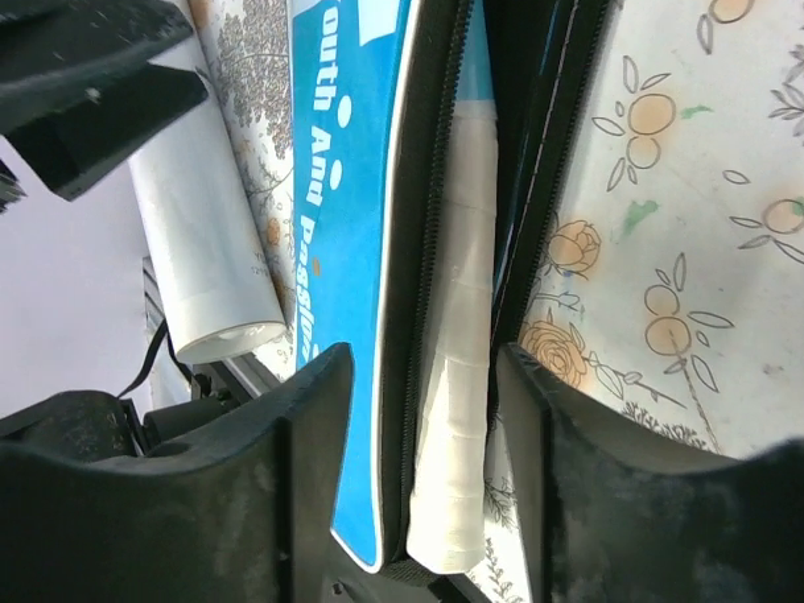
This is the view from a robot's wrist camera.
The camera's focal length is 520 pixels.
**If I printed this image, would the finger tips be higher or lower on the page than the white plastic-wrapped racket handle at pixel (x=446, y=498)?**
In the image, the finger tips appear higher than the white plastic-wrapped racket handle at pixel (x=446, y=498).

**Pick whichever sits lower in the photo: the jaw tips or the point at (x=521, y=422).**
The point at (x=521, y=422) is lower in the photo.

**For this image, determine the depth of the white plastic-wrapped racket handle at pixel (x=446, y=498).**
Estimated at 179 mm.

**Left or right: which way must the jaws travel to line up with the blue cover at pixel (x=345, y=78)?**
Left, judging by the image.

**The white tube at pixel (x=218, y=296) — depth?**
About 292 mm from the camera.

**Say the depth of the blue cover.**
194 mm from the camera.

